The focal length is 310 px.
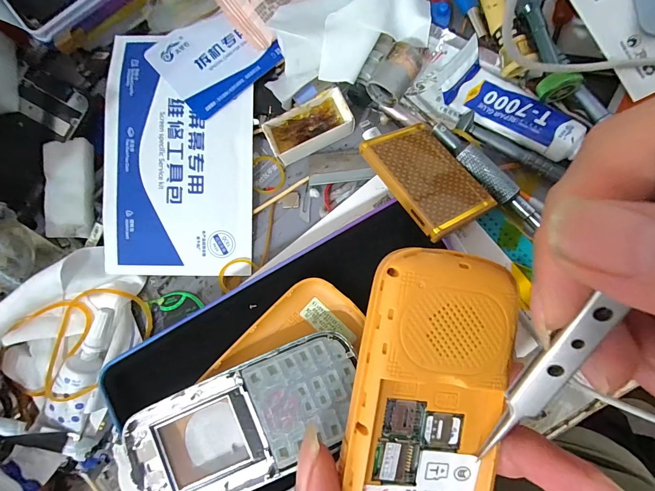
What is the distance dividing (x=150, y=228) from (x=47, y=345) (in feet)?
0.31

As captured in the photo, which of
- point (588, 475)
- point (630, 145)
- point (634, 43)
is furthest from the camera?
point (634, 43)

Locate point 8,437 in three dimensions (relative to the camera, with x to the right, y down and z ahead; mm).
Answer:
(-168, 102, 165)

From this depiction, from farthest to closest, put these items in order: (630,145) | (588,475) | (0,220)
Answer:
(0,220) → (588,475) → (630,145)

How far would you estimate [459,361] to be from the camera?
0.10 m

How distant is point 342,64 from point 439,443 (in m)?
0.18

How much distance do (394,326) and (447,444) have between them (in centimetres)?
5.0

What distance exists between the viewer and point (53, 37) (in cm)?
18.4

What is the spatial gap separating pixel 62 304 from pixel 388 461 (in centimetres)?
19.3

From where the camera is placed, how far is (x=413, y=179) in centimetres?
14.6

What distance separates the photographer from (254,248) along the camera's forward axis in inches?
7.14

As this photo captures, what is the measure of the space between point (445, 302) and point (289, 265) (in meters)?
0.08

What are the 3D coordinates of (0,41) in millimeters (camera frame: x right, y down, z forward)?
(-198, -124, 193)

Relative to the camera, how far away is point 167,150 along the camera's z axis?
17.9 centimetres

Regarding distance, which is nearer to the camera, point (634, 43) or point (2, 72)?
point (634, 43)

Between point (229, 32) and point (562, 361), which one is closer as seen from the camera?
point (562, 361)

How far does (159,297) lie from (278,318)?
81 millimetres

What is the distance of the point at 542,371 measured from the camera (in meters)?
0.09

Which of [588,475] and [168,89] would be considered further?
[168,89]

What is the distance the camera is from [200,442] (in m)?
0.15

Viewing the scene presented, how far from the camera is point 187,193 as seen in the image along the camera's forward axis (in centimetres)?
17.9

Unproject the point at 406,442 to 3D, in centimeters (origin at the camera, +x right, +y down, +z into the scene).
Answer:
(2.7, 6.7, 10.4)

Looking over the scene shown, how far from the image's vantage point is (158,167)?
0.585 ft
